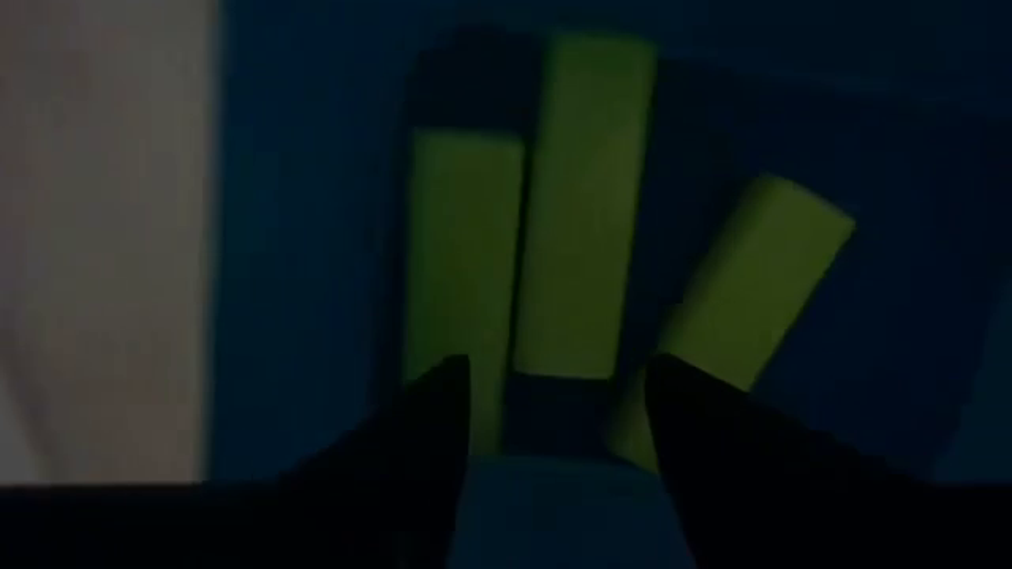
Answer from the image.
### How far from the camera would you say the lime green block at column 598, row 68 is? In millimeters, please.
110 millimeters

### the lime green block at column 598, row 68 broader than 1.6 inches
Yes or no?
no

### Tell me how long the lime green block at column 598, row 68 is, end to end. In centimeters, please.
7.6 centimeters

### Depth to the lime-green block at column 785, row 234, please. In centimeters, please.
11.6 centimeters

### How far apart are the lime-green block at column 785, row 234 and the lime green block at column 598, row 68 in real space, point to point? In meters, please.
0.056 meters

